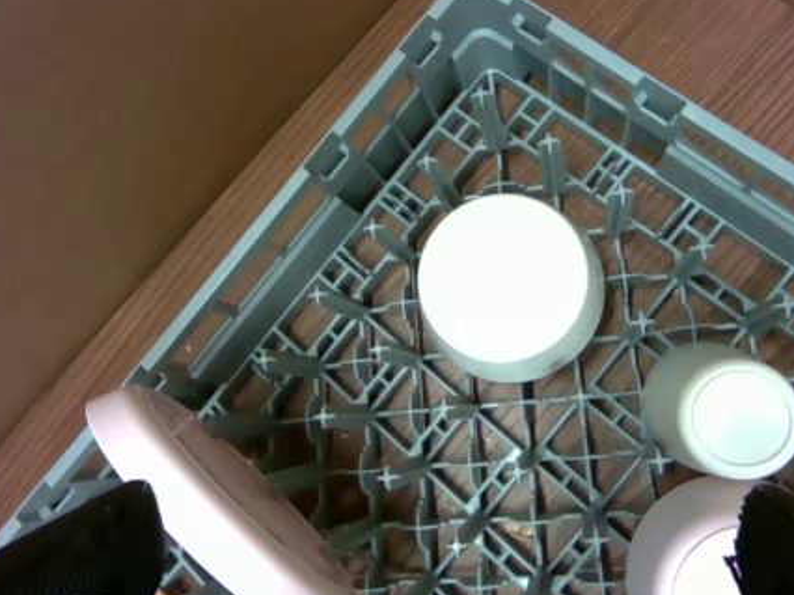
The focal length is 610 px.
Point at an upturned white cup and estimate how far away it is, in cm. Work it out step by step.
Pixel: (509, 282)
Edges: (511, 194), (511, 381)
Size in pixels = 381 - 194 = 187 px
Physical size ~ 11.0 cm
Depth = focal length * physical size / size in pixels = 610 * 11.0 / 187 = 35.9 cm
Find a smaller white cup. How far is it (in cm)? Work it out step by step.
Pixel: (724, 411)
Edges: (695, 469), (750, 357)
Size in pixels = sqrt((750 - 695)**2 + (469 - 357)**2) = 125 px
Physical size ~ 6.1 cm
Depth = focal length * physical size / size in pixels = 610 * 6.1 / 125 = 29.8 cm
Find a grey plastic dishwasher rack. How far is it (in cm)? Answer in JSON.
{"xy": [472, 45], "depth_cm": 42.4}
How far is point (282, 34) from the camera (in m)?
0.444
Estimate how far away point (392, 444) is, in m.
0.428
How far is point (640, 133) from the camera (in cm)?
39.0
